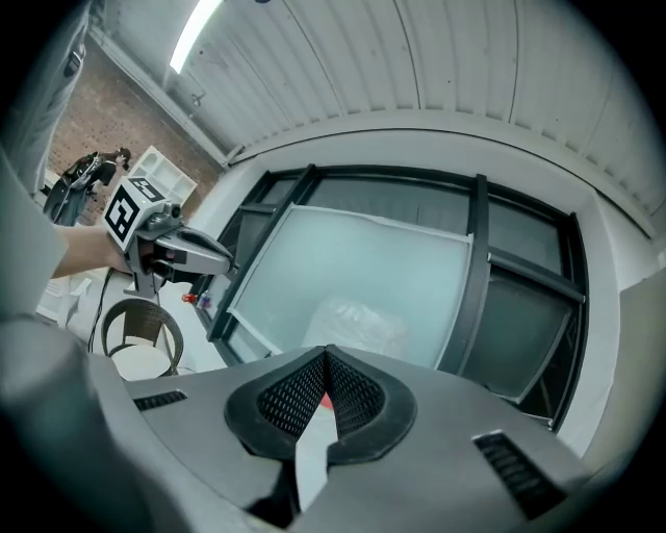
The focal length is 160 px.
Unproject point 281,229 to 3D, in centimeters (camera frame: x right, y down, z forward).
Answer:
(-49.5, -35.5, 143.8)

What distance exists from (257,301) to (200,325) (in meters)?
0.823

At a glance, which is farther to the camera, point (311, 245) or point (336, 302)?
point (311, 245)

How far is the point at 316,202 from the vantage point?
153.6 cm

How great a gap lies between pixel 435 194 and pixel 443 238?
0.487 m

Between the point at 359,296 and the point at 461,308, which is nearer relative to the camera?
the point at 461,308

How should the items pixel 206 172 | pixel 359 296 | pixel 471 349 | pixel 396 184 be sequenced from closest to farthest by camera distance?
pixel 471 349 < pixel 359 296 < pixel 396 184 < pixel 206 172

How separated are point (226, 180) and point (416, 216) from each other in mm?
2653

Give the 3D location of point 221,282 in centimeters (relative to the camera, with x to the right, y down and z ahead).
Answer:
(-133.2, 18.7, 163.4)

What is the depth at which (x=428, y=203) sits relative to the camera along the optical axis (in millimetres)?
1085

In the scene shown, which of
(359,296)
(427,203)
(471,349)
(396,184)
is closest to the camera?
(471,349)

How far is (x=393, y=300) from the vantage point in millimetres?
865

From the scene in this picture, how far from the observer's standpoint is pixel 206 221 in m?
1.622

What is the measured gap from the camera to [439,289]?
0.789m

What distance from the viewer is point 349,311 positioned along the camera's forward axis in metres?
0.352

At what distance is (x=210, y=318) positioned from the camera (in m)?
1.489

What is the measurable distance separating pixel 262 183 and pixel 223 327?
6.322 feet

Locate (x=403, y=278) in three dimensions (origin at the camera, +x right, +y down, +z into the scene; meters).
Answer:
(0.413, 0.069, 0.888)

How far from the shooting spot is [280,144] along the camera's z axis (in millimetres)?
1546

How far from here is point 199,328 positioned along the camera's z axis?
124.5 cm

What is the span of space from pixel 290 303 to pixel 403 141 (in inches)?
58.59

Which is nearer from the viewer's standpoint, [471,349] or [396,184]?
[471,349]

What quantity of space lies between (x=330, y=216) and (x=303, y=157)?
2.978 ft
